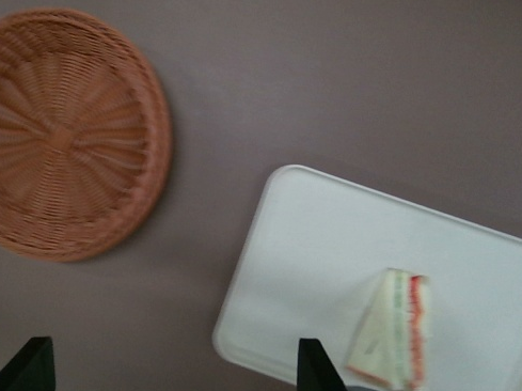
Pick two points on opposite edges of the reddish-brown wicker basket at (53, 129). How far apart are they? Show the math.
True size ~ 29.1 cm
Edges: (53, 10), (53, 260)
Apparent size = 260 - 10 = 250 px
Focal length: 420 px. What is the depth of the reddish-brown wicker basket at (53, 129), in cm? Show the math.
Distance from the camera = focal length * true size / apparent size = 420 * 29.1 / 250 = 48.9 cm
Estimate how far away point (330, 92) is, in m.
0.50
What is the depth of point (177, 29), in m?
0.51
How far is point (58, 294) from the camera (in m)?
0.56
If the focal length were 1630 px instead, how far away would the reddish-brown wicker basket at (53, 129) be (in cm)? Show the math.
Distance from the camera = focal length * true size / apparent size = 1630 * 29.1 / 250 = 189.7 cm
